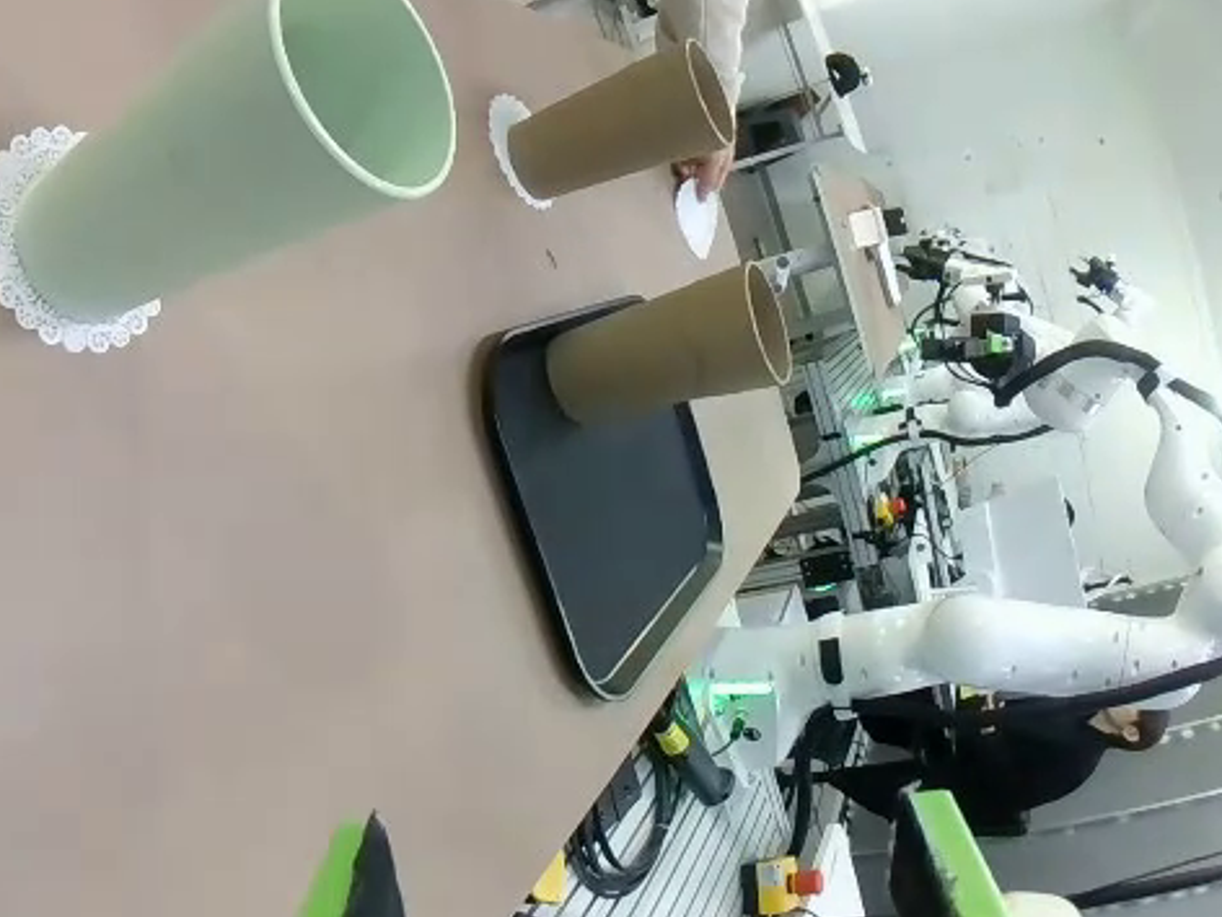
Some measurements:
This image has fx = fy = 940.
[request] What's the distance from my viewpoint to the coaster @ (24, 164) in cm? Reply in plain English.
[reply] The coaster @ (24, 164) sits 30.1 centimeters from the camera.
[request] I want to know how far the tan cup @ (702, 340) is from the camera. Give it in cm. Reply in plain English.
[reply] Along the camera's viewing axis, the tan cup @ (702, 340) is 59.7 centimeters out.
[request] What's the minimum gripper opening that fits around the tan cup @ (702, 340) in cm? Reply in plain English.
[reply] The physical width of the tan cup @ (702, 340) comes out to 7.1 centimeters.
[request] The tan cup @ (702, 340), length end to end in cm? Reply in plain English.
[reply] The physical length of the tan cup @ (702, 340) comes to roughly 17.1 centimeters.
